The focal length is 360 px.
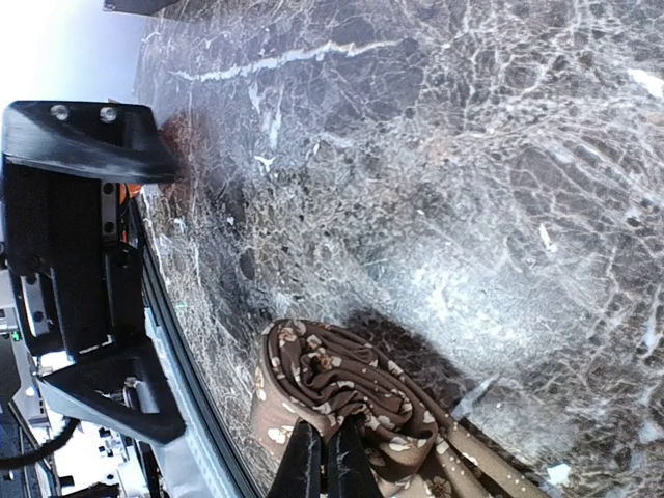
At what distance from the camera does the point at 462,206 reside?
8.2 centimetres

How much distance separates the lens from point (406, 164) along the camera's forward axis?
95 mm

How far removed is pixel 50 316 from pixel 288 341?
0.13 meters

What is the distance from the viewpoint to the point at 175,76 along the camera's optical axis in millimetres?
273

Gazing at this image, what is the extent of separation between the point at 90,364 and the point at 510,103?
190 mm

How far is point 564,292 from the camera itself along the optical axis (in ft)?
0.21

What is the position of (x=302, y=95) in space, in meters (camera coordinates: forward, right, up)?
(0.129, -0.008, 0.060)

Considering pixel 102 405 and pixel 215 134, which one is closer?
pixel 102 405

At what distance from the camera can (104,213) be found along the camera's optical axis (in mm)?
149

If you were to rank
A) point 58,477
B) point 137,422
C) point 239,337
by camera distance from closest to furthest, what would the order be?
point 137,422
point 239,337
point 58,477

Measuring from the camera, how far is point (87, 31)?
42.8cm

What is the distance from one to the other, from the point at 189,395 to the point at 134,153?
0.26 metres

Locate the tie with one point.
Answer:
(342, 389)

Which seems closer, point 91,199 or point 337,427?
point 337,427

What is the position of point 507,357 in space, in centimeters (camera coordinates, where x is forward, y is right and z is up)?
(7.4, 4.4, -2.6)

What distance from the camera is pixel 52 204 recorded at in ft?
0.40

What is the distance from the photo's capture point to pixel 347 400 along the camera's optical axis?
0.282 ft

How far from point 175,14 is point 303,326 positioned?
13.91 inches
